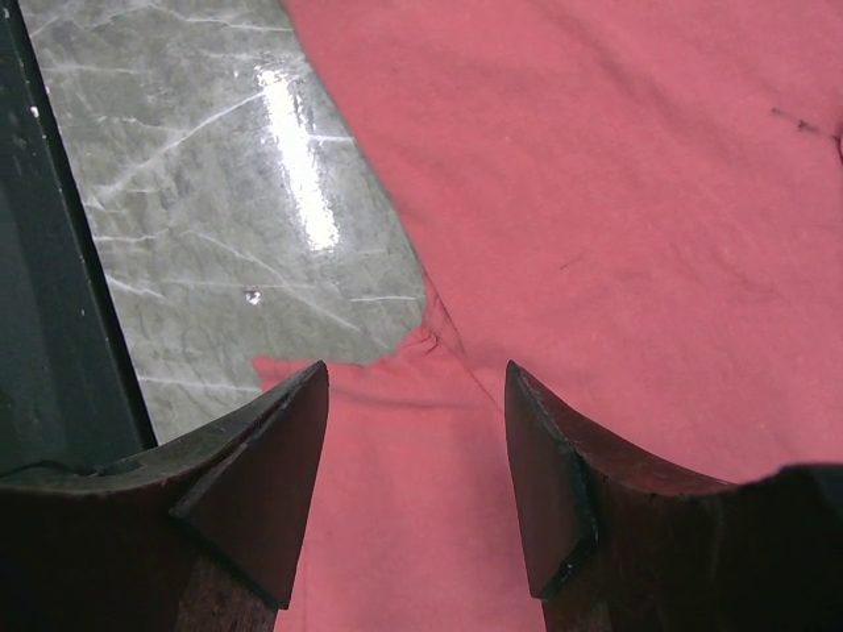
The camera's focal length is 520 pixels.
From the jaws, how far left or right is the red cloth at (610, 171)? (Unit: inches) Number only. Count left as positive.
-3.4

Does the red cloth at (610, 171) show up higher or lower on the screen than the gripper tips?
higher

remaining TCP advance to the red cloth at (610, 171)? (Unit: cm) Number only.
11.9

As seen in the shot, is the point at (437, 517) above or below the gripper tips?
below

